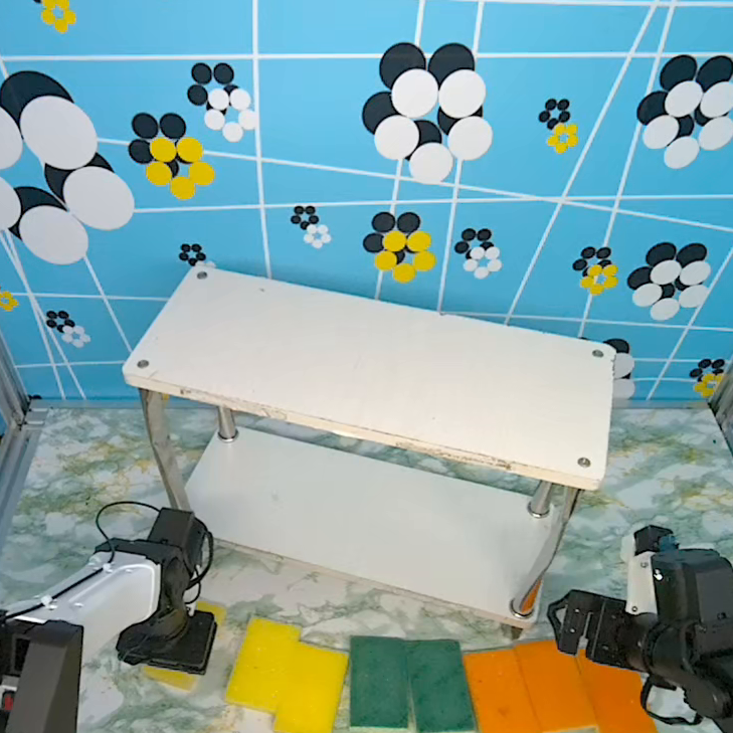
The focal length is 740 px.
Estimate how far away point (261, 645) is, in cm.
95.4
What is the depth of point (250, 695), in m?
0.909
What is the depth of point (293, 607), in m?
0.991
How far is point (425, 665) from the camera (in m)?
0.922
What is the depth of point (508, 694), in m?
0.906
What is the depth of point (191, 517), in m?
0.811
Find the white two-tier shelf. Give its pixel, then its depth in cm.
(441, 478), 105.9 cm
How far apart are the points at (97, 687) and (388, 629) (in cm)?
37.9
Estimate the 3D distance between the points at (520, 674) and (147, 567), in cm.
49.7
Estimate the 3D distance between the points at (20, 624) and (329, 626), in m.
0.530
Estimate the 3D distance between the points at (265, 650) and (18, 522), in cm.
43.3
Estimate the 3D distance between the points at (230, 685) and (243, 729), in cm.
5.4
